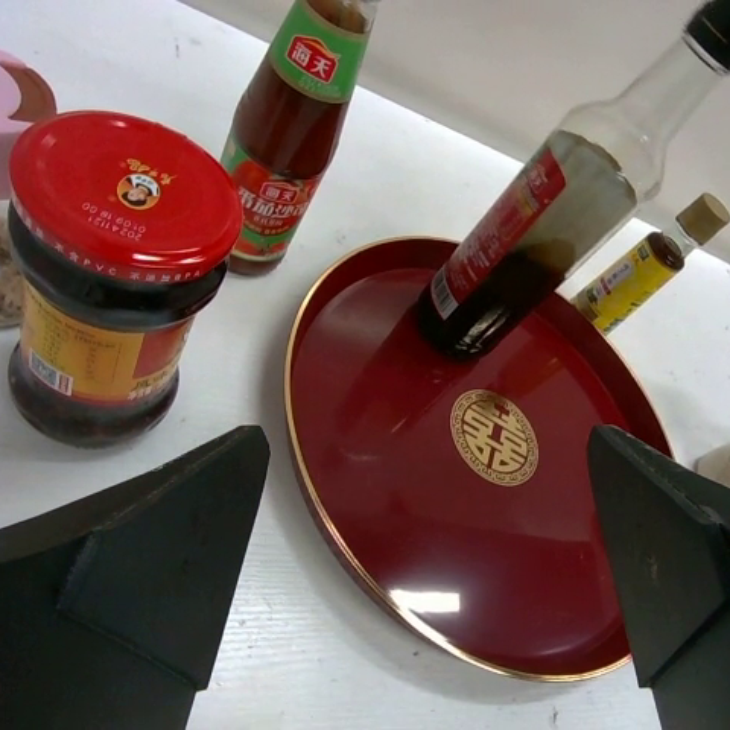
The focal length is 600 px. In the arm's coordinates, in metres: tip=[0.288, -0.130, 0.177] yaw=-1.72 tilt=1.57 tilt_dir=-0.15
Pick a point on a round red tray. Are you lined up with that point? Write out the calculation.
Round red tray: at (443, 467)
Where the gripper would land if it went straight down: (236, 614)
Offset right in the picture ~ 0.102 m
Offset up in the picture ~ 0.100 m
Picture right, in the arm's axes = (cos(yaw), sin(yaw)) = (cos(-1.72), sin(-1.72)) = (-0.149, -0.989)
Picture up, in the arm's axes = (-sin(yaw), cos(yaw)) = (0.989, -0.149)
Move = offset right * picture right + offset up * picture up = 0.102 * (-0.149, -0.989) + 0.100 * (0.989, -0.149) = (0.084, -0.116) m
Goal = tip + move = (0.288, -0.130) + (0.084, -0.116) = (0.372, -0.246) m
Distance to move = sqrt(0.084**2 + (-0.116)**2) = 0.143 m
Lined up (within 0.02 m)? 0.143 >= 0.02, so no
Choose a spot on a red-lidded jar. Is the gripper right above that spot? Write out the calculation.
Red-lidded jar: at (125, 213)
Where the gripper would land if it went straight down: (236, 614)
Offset right in the picture ~ -0.087 m
Offset up in the picture ~ 0.067 m
Picture right, in the arm's axes = (cos(yaw), sin(yaw)) = (cos(-1.72), sin(-1.72)) = (-0.149, -0.989)
Picture up, in the arm's axes = (-sin(yaw), cos(yaw)) = (0.989, -0.149)
Move = offset right * picture right + offset up * picture up = -0.087 * (-0.149, -0.989) + 0.067 * (0.989, -0.149) = (0.079, 0.076) m
Goal = tip + move = (0.288, -0.130) + (0.079, 0.076) = (0.367, -0.054) m
Distance to move = sqrt(0.079**2 + 0.076**2) = 0.110 m
Lined up (within 0.02 m)? 0.110 >= 0.02, so no
